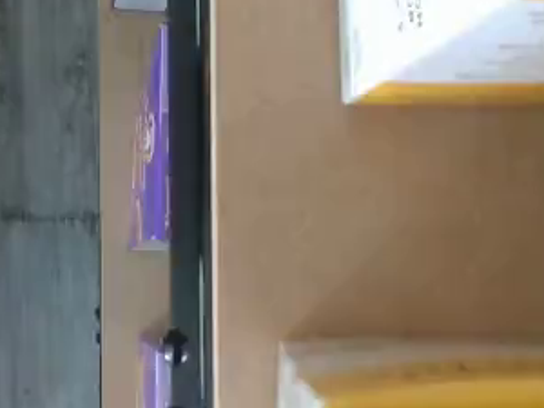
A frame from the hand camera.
1. If I'm looking through this camera, how far away is the brown shelf board near column 354, row 229?
Around 0.249 m.
2. How much distance separates the camera from the spot at pixel column 528, row 138?
Roughly 0.259 m from the viewpoint.
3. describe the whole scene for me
the camera is looking at brown shelf-like boards with a dark strip running between them. there are white and yellow boxes on the right and purple ones further left. a grey floor shows along the left edge.
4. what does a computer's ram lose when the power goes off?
the data stored in it
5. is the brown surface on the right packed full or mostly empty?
mostly empty
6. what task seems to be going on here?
it looks like boxed items on shelves are being viewed, maybe to pick or place one.
7. How much distance separates the camera from the spot at pixel column 68, row 127?
About 0.974 m.
